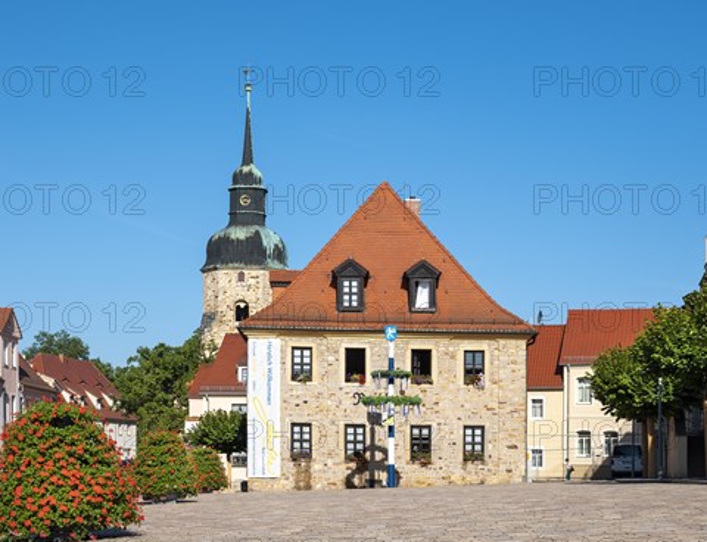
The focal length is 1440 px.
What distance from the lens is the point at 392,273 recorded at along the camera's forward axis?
58.0 m

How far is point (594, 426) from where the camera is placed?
7880 centimetres

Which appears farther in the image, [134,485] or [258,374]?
[258,374]

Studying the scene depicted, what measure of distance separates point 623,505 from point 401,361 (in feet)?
106

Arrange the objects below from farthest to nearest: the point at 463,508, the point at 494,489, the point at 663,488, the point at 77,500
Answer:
the point at 494,489, the point at 663,488, the point at 463,508, the point at 77,500

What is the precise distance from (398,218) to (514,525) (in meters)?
40.9

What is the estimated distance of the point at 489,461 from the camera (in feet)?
183

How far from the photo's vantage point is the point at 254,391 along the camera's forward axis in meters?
55.7

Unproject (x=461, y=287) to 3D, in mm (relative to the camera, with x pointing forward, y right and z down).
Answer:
(57794, 4359, 682)

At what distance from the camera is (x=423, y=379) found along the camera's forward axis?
184 feet

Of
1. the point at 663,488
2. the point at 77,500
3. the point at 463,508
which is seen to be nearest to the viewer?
the point at 77,500

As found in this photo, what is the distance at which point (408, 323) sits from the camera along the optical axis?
2215 inches

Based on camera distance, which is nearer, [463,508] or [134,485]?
[134,485]

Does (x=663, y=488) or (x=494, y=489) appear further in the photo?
(x=494, y=489)

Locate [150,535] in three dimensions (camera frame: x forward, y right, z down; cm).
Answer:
(1997, -281, 367)

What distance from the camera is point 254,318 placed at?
55.9 meters

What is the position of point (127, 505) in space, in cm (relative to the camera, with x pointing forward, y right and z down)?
(1959, -307, 320)

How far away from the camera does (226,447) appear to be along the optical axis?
66191 mm

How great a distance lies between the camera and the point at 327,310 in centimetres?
5640

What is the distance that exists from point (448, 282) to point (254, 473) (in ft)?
35.8

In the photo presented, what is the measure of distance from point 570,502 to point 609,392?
30.3 m

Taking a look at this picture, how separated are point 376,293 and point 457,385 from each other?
16.1 feet

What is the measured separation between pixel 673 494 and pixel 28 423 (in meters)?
13.8
